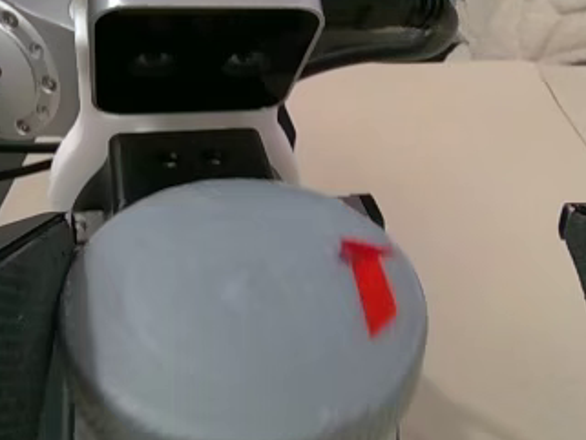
Say the depth of the spot at pixel 207,393. Answer in inches.

3.1 inches.

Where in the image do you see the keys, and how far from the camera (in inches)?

No keys visible.

Locate a grey lid and estimate the distance from the camera (inches).

241,291, 3.5 inches

distance the spot at pixel 103,400 and the spot at pixel 316,282
Answer in inches.

1.1 inches.

